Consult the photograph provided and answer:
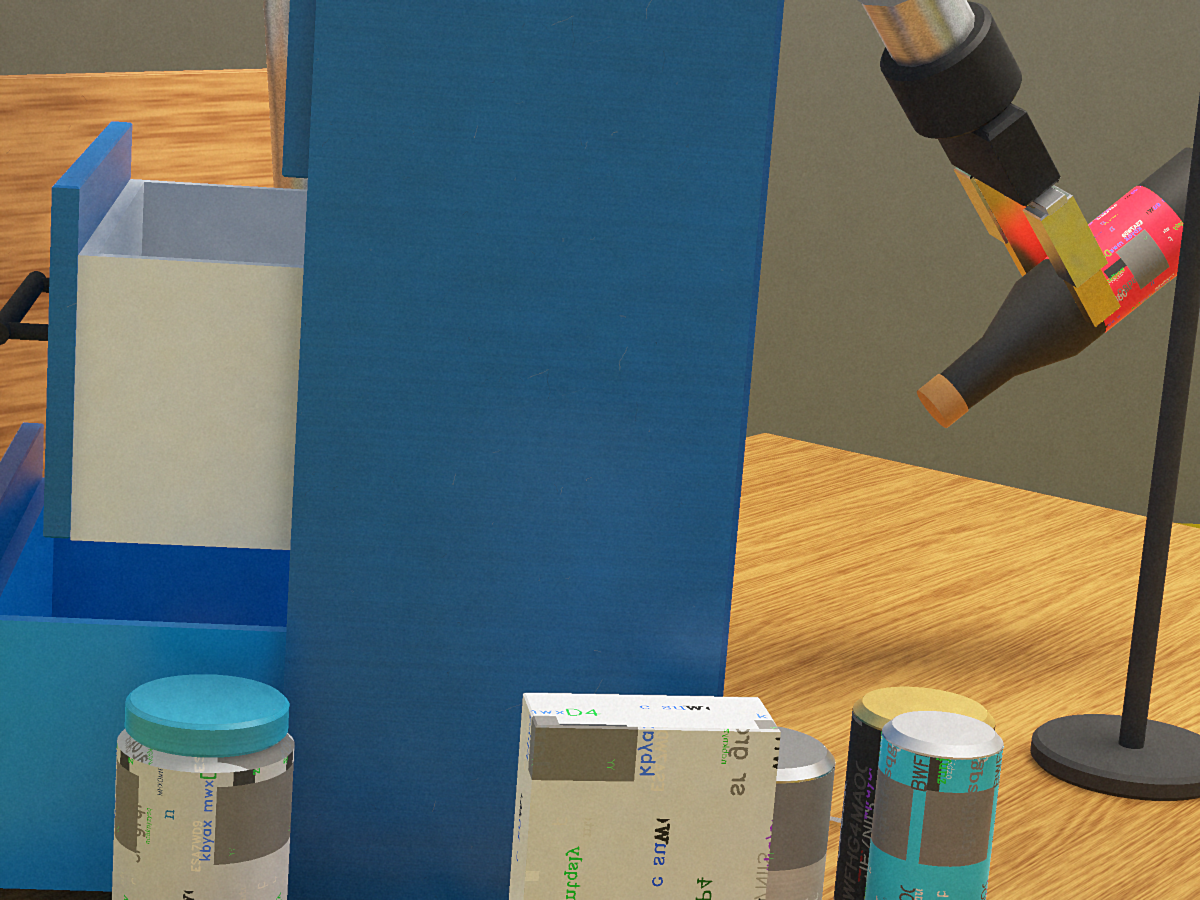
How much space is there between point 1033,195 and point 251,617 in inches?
20.54

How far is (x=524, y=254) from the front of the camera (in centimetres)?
112.4

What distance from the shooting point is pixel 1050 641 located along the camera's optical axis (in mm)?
1725

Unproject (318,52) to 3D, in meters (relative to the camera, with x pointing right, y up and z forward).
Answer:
(-0.122, 0.172, 1.095)

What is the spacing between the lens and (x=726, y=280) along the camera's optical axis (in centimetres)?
113.5

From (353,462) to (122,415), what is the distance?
10.5cm

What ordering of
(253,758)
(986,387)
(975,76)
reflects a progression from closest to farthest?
(253,758), (975,76), (986,387)

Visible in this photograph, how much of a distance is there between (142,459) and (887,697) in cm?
36.1

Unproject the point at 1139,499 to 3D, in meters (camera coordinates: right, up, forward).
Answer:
(1.021, -0.094, 4.794)

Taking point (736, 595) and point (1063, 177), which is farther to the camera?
point (1063, 177)

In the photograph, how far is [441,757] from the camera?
1174 millimetres

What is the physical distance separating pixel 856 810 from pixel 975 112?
19.14 inches

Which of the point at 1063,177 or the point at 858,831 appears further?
the point at 1063,177

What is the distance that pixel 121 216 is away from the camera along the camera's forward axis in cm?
124.0

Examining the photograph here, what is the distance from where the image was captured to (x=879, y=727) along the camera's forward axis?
1152mm

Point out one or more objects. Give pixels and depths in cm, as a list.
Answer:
- bottle (1050, 307): 156.9 cm

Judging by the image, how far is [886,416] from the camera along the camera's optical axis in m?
4.70

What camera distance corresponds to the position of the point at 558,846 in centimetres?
95.0
